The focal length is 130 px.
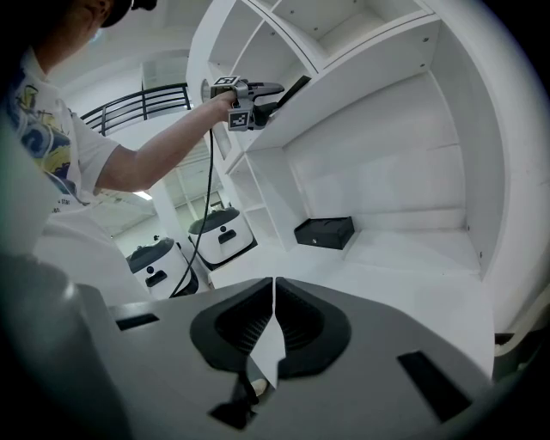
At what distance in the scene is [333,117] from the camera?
404mm

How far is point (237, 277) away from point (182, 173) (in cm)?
378.3

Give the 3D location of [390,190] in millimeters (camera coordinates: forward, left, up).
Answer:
(368, -403, 97)

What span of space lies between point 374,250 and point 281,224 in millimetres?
389

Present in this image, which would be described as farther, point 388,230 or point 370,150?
point 388,230

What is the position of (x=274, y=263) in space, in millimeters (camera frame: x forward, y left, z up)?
(549, 8, -199)

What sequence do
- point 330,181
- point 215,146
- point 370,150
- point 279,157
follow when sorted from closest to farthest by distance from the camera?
1. point 370,150
2. point 330,181
3. point 279,157
4. point 215,146

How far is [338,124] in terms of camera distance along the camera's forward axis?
405 mm

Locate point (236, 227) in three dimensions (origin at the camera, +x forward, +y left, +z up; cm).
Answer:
(113.3, 35.4, -8.5)

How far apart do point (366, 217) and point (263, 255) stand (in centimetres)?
51.4

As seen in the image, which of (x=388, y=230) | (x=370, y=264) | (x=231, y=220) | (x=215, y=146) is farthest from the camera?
(x=231, y=220)

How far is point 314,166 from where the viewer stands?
569mm

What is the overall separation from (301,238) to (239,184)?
1.581 ft

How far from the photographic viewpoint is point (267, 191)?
0.566m

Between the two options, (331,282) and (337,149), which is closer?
(331,282)

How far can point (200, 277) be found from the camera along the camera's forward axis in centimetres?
100.7

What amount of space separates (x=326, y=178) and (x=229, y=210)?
2.997 ft

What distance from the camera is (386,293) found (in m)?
0.221

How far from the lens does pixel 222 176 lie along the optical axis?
1.628m

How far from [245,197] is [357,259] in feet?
2.180

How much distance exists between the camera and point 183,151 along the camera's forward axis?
252 millimetres

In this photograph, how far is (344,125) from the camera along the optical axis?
1.287 feet

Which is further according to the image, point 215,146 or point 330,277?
point 215,146
